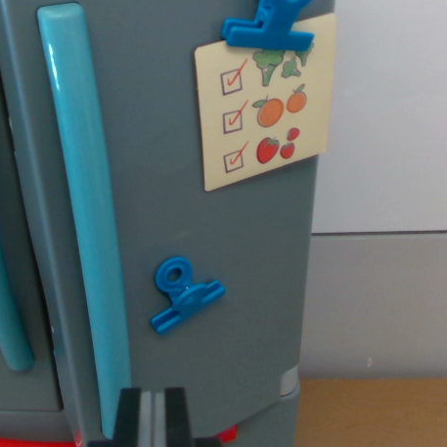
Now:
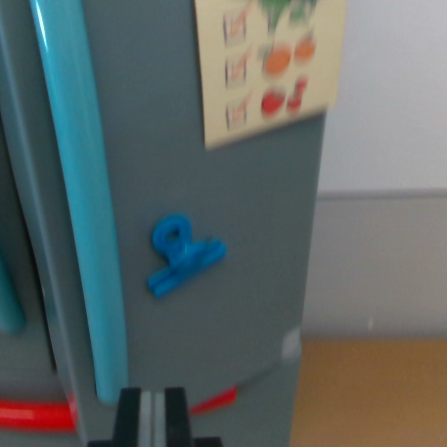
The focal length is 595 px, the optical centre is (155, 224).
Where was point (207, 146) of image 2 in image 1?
[207, 190]
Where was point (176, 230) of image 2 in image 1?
[178, 271]
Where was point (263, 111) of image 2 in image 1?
[258, 158]
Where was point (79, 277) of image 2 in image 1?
[86, 314]
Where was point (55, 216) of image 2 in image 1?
[64, 256]
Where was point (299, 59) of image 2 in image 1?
[291, 112]
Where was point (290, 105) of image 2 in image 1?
[284, 153]
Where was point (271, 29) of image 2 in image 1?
[265, 85]
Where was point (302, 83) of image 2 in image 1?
[294, 134]
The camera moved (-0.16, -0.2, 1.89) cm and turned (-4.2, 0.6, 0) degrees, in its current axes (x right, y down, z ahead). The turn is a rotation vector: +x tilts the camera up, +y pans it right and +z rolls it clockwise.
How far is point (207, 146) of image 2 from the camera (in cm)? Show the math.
In image 1: (207, 190)
Lens distortion: small
Without the rotation = (207, 190) rotated by (4.2, -0.6, 0) degrees = (201, 146)
Shift in x = 201 − 207 = -6 px, too small to triangulate
Estimated depth ≈ 29.0 cm
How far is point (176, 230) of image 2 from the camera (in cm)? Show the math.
In image 1: (178, 271)
Lens distortion: small
Without the rotation = (178, 271) rotated by (4.2, -0.6, 0) degrees = (172, 227)
Shift in x = 172 − 176 = -4 px, too small to triangulate
Estimated depth ≈ 30.3 cm
